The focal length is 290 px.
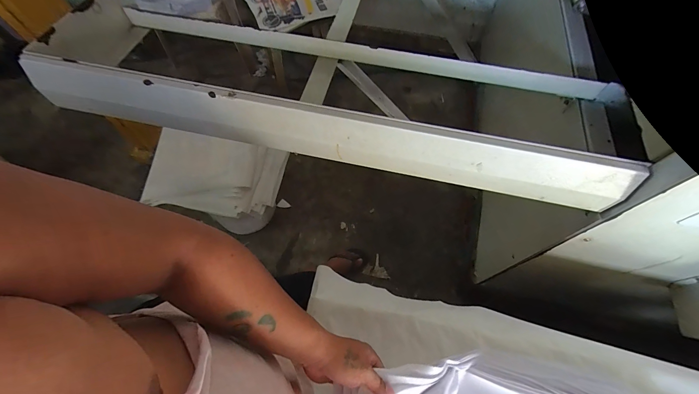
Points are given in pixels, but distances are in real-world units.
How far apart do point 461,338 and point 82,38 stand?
967 millimetres

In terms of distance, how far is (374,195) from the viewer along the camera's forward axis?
1.34 m

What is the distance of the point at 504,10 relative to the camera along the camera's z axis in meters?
1.62

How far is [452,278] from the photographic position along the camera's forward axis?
3.612 feet

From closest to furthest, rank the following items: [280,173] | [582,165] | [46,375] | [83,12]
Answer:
[46,375] < [582,165] < [83,12] < [280,173]

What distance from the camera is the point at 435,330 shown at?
0.50 metres

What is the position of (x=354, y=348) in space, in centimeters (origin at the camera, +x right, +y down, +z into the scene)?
(0.7, 19.7, 38.1)

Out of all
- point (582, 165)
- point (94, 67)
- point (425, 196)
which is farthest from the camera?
point (425, 196)

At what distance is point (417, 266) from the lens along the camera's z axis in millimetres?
1175

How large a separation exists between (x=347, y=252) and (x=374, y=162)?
70.3 centimetres

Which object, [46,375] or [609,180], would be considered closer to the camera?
[46,375]

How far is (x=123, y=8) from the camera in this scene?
0.67m

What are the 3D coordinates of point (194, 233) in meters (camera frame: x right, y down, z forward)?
(-0.158, 0.037, 0.299)

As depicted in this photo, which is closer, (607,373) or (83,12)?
(607,373)

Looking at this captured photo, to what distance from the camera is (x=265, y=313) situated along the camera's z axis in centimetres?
33.5

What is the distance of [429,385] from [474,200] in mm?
900

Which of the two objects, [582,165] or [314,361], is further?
[582,165]

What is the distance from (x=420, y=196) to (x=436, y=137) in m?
0.85

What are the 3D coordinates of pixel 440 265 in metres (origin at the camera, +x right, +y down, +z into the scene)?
(0.355, 0.267, 1.150)

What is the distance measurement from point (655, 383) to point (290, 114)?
744mm

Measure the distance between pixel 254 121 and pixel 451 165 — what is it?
34.9cm

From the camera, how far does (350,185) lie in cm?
137.4

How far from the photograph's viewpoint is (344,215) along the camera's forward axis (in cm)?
130.9
